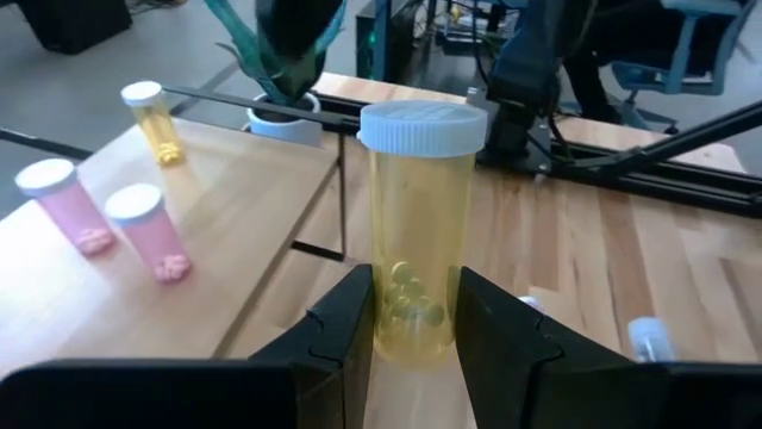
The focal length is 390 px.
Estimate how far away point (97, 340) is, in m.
0.21
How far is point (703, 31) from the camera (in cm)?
162.5
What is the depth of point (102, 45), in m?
2.70
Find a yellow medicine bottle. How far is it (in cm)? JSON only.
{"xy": [422, 136], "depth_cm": 7.8}
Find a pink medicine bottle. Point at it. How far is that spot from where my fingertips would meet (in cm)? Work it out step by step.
Where the fingertips would meet: at (419, 285), depth ≈ 11.0 cm
Pink medicine bottle: at (49, 184), depth ≈ 21.5 cm
Forward = object depth - fingertip depth = 21.5 - 11.0 = 10.5 cm
Right of the fingertips ≈ -19.9 cm
Down from the fingertips ≈ -3.8 cm
Total distance = sqrt(forward^2 + right^2 + down^2) = sqrt(10.5^2 + (-19.9)^2 + (-3.8)^2) = 22.8 cm
